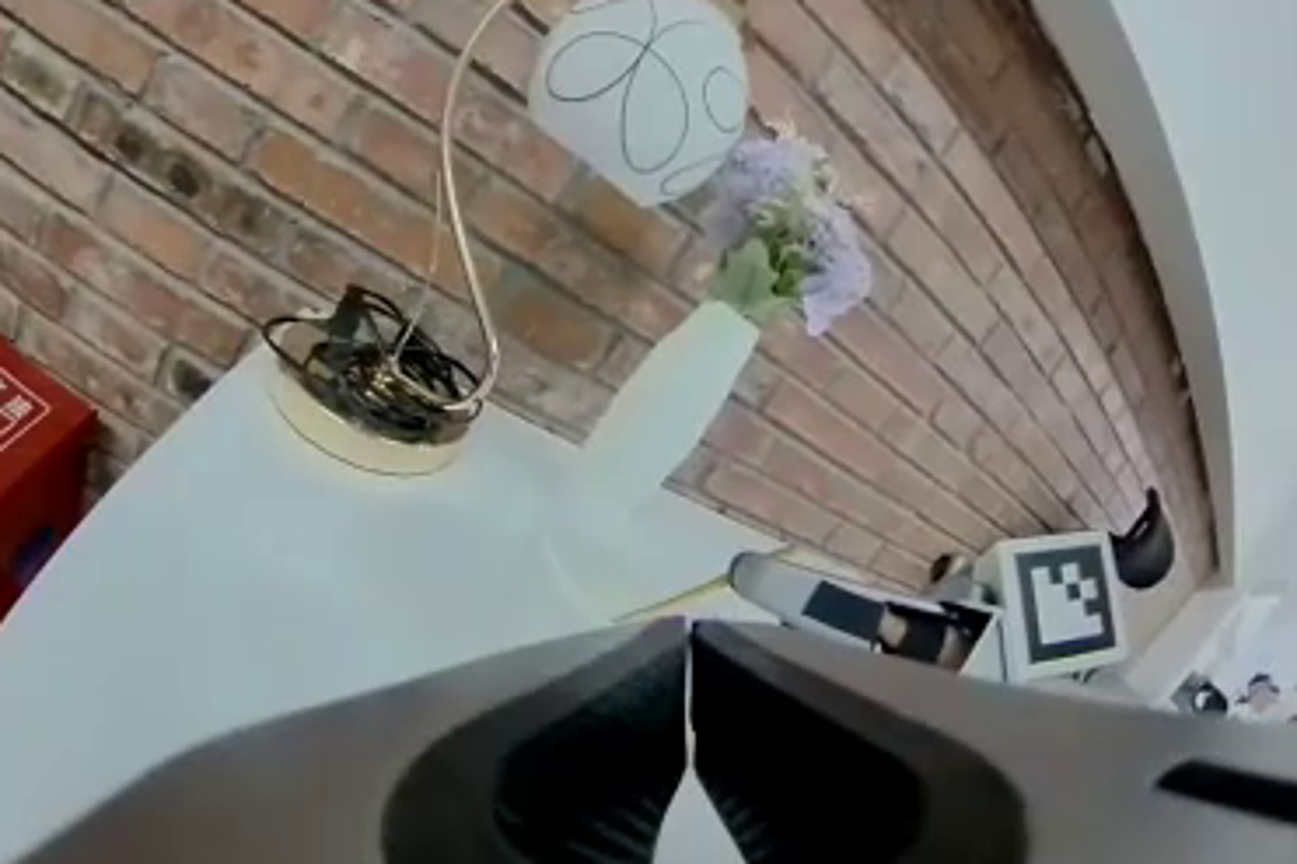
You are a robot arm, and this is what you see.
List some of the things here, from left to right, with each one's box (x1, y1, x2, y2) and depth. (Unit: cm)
- white vase: [573, 301, 759, 521]; 40.0 cm
- purple flower bouquet: [710, 129, 870, 336]; 33.9 cm

